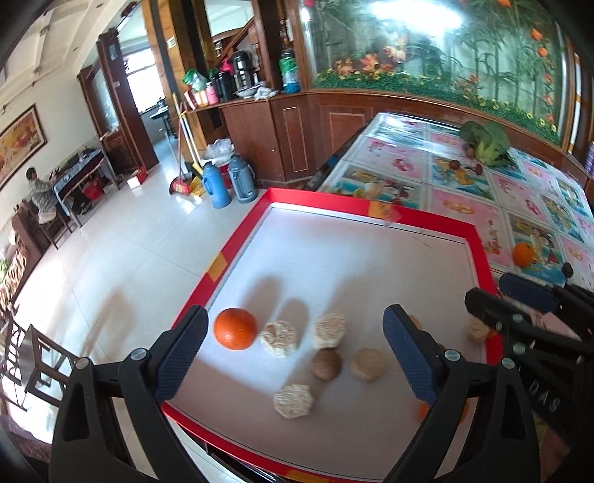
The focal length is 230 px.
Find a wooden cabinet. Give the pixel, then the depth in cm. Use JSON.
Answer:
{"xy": [297, 134], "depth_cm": 138.1}

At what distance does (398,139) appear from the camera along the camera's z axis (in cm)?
43.6

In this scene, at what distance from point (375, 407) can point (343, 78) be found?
1.469m

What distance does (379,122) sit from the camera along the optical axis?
0.512 metres

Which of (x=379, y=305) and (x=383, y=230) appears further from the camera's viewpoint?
(x=383, y=230)

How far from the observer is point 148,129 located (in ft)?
10.001

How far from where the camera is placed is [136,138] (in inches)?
94.78

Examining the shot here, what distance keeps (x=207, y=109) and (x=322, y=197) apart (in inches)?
75.14

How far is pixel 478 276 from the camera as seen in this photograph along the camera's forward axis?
17.7cm

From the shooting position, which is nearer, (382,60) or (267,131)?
(382,60)

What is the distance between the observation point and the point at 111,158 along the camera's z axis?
2.870 metres

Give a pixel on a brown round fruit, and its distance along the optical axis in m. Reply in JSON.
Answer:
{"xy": [326, 364], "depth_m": 0.135}

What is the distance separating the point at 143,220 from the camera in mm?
1751

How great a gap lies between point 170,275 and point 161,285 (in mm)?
84

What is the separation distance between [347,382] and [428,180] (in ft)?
1.076

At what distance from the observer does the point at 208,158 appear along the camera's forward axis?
1658 millimetres

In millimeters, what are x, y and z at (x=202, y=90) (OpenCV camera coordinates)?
(-688, -1152, 1316)

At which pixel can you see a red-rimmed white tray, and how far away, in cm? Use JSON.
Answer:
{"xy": [371, 213], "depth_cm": 24.8}

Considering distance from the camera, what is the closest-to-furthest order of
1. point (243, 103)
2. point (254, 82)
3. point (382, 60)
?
point (382, 60) → point (243, 103) → point (254, 82)

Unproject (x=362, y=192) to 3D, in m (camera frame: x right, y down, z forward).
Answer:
(0.095, -0.073, 0.304)
